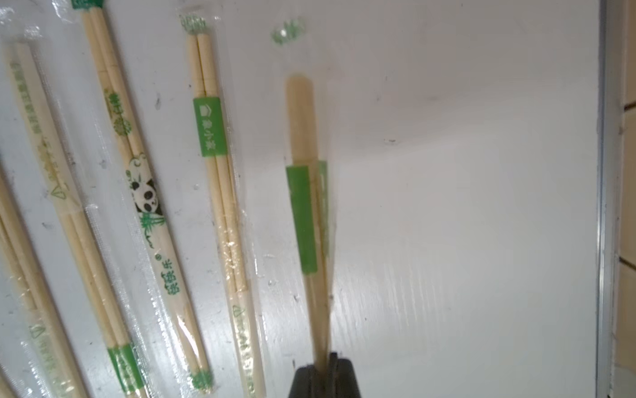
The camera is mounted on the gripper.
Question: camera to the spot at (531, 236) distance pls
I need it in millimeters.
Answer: 205 mm

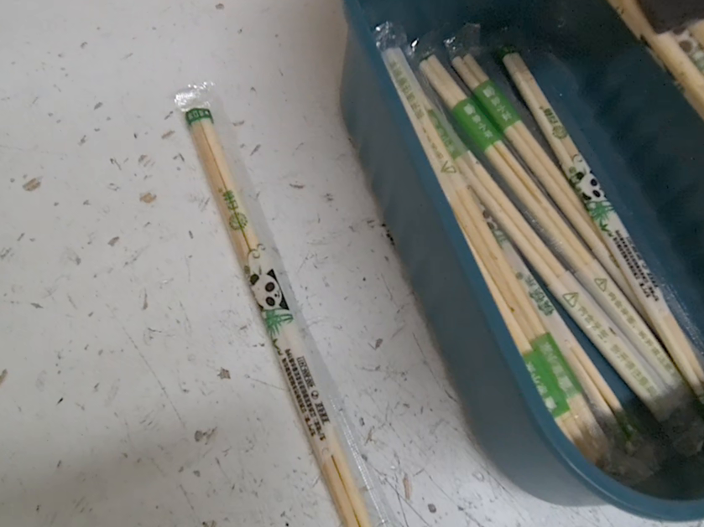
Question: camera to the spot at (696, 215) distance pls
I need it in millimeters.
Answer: 275 mm

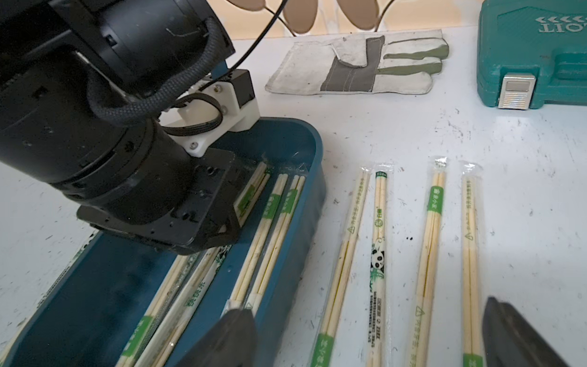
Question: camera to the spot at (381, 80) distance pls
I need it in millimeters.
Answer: 410 mm

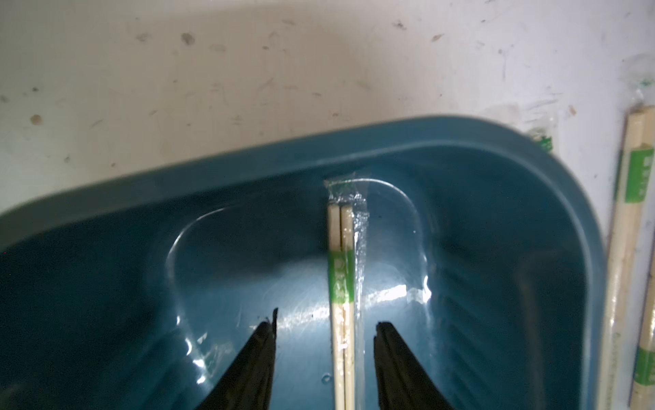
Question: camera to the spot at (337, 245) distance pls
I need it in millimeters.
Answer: 115 mm

